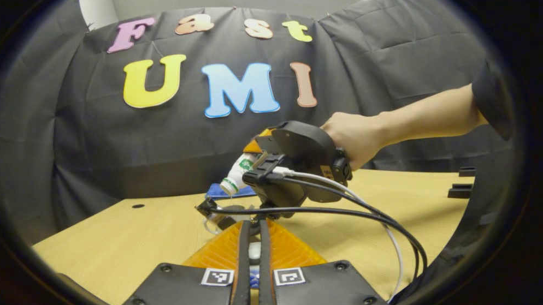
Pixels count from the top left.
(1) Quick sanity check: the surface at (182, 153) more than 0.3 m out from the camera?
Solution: yes
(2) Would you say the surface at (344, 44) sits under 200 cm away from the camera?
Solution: yes
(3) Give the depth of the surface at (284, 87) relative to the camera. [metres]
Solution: The surface at (284, 87) has a depth from the camera of 0.919 m.
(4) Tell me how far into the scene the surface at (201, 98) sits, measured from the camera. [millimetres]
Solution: In this image, the depth of the surface at (201, 98) is roughly 768 mm.
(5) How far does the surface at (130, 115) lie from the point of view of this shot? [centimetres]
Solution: From the viewpoint of this photo, the surface at (130, 115) is 63.9 cm away.
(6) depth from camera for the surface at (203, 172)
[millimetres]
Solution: Seen from the camera, the surface at (203, 172) lies at a depth of 780 mm.
